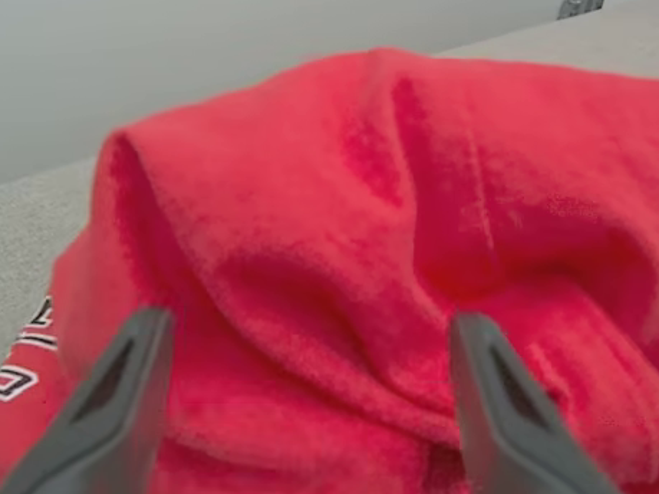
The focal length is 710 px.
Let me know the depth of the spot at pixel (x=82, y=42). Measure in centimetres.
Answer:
61.3 centimetres
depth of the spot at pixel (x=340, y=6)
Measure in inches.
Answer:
31.3 inches
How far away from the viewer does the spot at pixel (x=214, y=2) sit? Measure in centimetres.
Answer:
68.3 centimetres
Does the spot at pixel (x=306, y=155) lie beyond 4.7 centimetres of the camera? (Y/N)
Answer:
Y
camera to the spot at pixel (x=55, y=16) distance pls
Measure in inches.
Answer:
23.0 inches
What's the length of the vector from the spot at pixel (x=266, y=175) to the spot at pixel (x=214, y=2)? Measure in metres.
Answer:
0.621 metres
